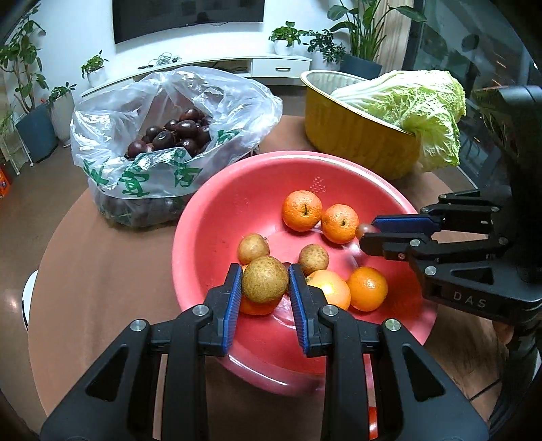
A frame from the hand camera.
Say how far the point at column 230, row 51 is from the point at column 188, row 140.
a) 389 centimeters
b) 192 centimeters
b) 192 centimeters
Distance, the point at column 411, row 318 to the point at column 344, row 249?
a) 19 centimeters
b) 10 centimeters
b) 10 centimeters
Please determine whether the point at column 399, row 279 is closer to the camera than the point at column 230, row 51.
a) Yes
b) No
a) Yes
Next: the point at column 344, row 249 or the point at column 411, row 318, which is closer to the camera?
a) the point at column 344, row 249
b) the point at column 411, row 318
b) the point at column 411, row 318
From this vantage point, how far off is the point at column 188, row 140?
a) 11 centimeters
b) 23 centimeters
b) 23 centimeters
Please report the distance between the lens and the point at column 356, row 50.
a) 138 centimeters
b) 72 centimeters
a) 138 centimeters
